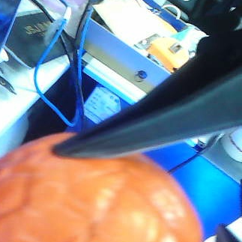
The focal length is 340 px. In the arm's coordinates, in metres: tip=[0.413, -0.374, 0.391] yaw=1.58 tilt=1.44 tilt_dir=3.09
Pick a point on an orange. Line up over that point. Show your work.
Orange: at (69, 207)
Where the gripper would land: (83, 228)
Offset right in the image ~ -0.011 m
Offset up in the image ~ -0.008 m, ignoring height (the point only appears above the landing spot because of the viewpoint)
Image right, in the arm's axes = (cos(yaw), sin(yaw)) = (cos(1.58), sin(1.58)) = (-0.009, 1.000)
Image up, in the arm's axes = (-sin(yaw), cos(yaw)) = (-1.000, -0.009)
Move = offset right * image right + offset up * image up = -0.011 * (-0.009, 1.000) + (-0.008) * (-1.000, -0.009) = (0.008, -0.011) m
New position = tip + move = (0.413, -0.374) + (0.008, -0.011) = (0.421, -0.385) m
Distance to move = sqrt(0.008**2 + (-0.011)**2) = 0.014 m
Lined up before moving (within 0.02 m)? 0.014 < 0.02, so yes
